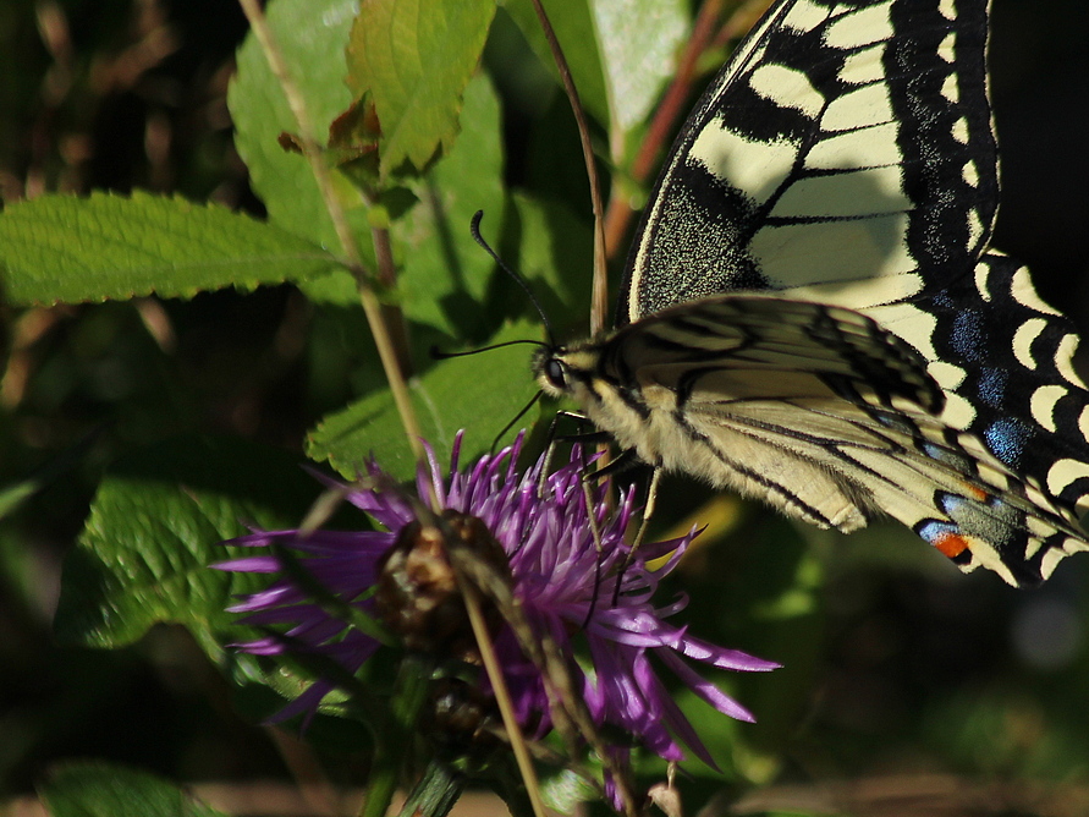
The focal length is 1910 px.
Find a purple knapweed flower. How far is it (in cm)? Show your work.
Location: (543, 579)
Edges: (226, 543), (776, 667)
Apparent size = sqrt((776 - 226)^2 + (667 - 543)^2) = 564 px
Actual size: about 3.8 cm
Depth = focal length * actual size / apparent size = 1910 * 3.8 / 564 = 12.9 cm
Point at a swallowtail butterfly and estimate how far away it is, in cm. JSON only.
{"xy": [858, 279], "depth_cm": 15.5}
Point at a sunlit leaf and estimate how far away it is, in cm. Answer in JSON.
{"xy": [323, 93], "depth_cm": 13.5}
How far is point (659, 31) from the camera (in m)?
0.146
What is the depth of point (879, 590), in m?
0.217
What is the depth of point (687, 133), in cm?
14.5
